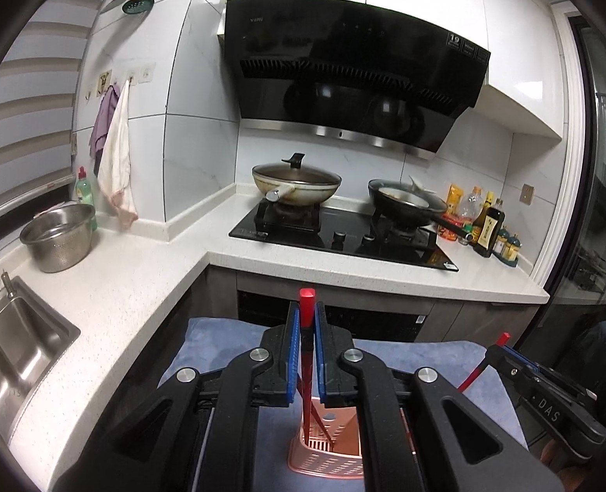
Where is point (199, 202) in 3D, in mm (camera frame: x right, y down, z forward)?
(-373, -156, 795)

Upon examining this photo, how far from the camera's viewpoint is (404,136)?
0.884m

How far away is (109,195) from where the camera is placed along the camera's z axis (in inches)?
19.47

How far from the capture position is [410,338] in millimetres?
716

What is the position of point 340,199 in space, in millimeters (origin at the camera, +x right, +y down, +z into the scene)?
(176, -219, 1107)

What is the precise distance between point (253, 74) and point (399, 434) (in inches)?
39.82

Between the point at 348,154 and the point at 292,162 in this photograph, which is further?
the point at 348,154

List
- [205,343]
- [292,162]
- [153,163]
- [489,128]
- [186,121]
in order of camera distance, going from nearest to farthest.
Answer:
[205,343]
[153,163]
[186,121]
[292,162]
[489,128]

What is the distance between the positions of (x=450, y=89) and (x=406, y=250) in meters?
0.605

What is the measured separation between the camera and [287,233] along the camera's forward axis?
0.766m

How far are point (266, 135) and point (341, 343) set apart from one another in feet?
3.625

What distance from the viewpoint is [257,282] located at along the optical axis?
2.142 feet

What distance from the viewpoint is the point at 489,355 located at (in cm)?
14.3

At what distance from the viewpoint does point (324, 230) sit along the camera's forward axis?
2.729ft

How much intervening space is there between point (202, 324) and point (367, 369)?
459 millimetres

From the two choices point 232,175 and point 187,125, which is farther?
point 232,175

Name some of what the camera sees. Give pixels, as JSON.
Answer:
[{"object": "pink basket", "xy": [325, 456]}]

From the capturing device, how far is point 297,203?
78.5 cm
